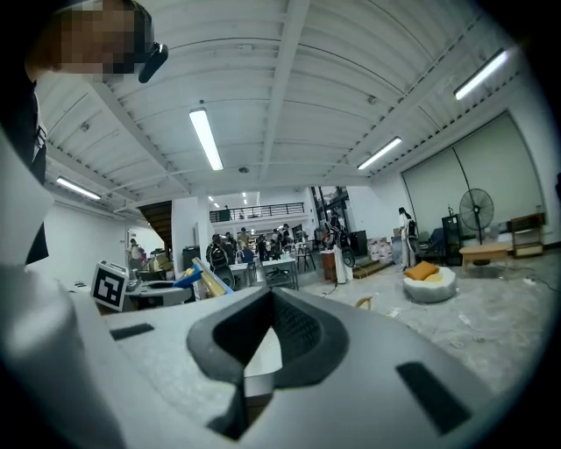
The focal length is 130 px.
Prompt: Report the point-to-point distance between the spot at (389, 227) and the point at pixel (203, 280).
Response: Around 504cm, point to point.

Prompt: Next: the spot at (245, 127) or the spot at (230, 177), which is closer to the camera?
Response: The spot at (245, 127).

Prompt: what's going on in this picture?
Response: a gripper's dark jaws are in the foreground of a wide fisheye view of a big white indoor space, with a group of people and tables in the back and a person leaning in at the upper left.

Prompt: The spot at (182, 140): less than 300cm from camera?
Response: Yes.

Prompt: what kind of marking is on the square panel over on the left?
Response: it has a black and white blocky square marker pattern, like a fiducial tag.

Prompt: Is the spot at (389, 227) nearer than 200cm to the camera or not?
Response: No.

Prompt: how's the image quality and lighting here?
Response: it's lit by bright ceiling tube lights, with strong fisheye distortion, dark corners and a slightly soft look, and a face at the top left is pixelated.

